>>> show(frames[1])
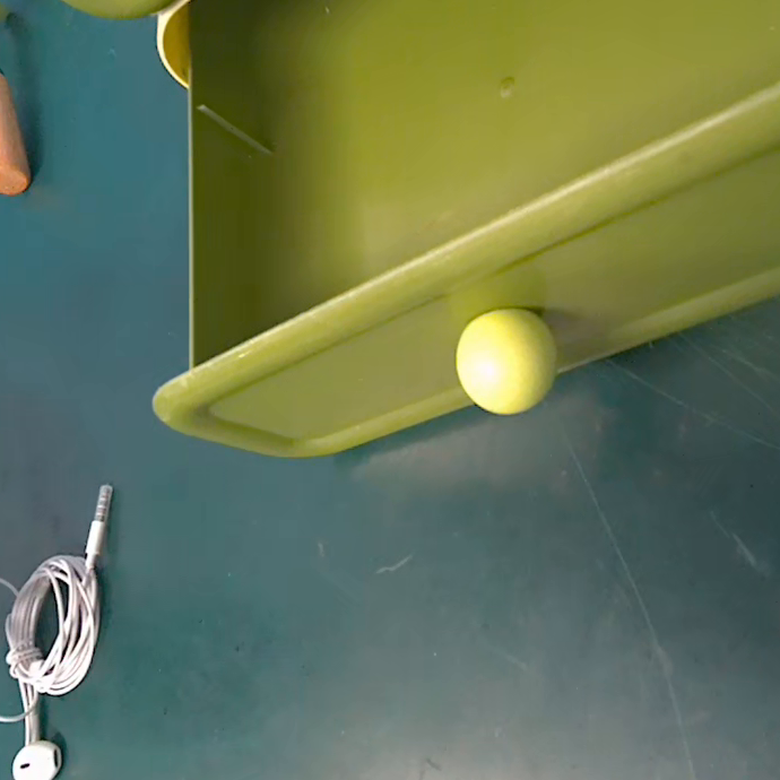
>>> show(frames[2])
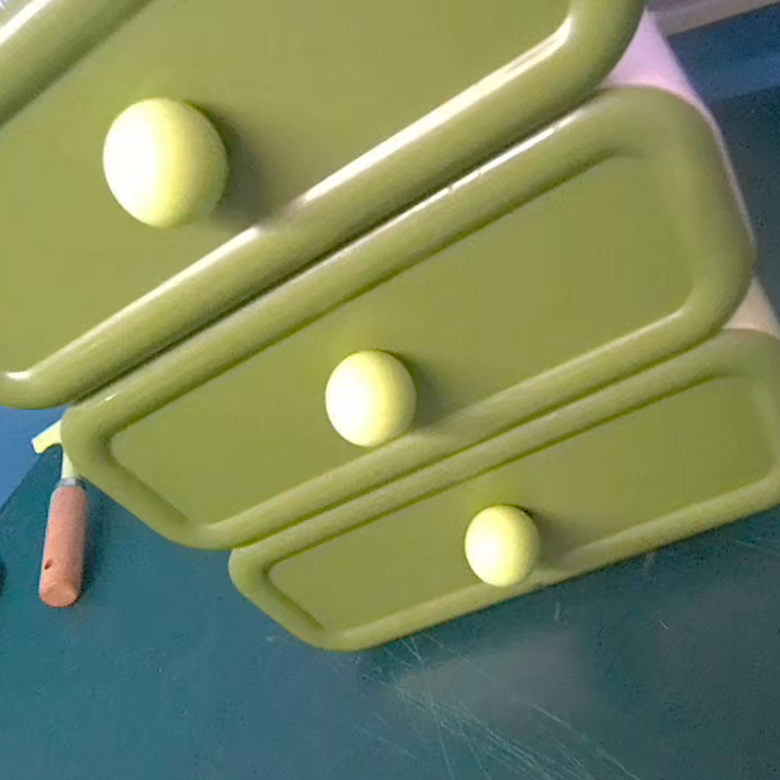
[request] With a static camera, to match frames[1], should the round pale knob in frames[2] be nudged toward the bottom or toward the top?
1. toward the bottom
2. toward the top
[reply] 1. toward the bottom
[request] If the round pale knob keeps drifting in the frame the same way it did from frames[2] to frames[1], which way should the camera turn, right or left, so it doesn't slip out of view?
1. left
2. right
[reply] 2. right
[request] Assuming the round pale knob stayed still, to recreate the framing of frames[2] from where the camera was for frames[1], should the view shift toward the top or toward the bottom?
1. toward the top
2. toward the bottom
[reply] 2. toward the bottom
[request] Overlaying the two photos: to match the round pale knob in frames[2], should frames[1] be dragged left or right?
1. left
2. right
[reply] 1. left
